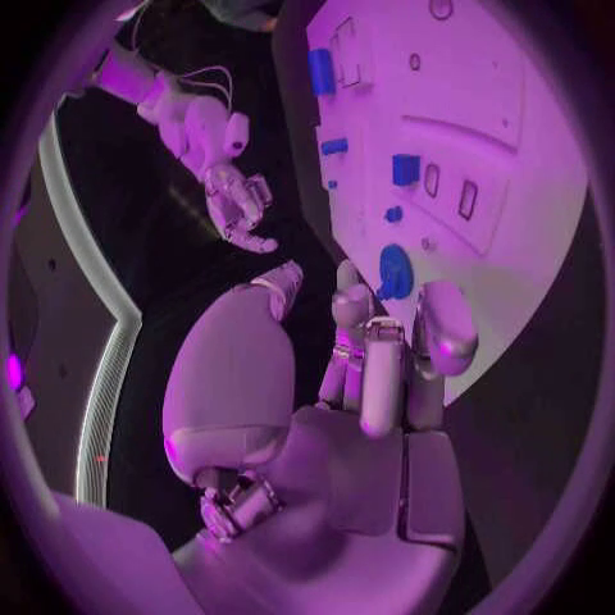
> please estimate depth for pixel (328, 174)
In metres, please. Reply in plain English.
Roughly 0.315 m.
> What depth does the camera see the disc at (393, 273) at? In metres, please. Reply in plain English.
0.208 m or so.
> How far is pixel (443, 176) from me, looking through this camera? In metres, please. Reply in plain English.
Maybe 0.101 m.
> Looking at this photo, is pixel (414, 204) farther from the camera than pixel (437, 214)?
yes
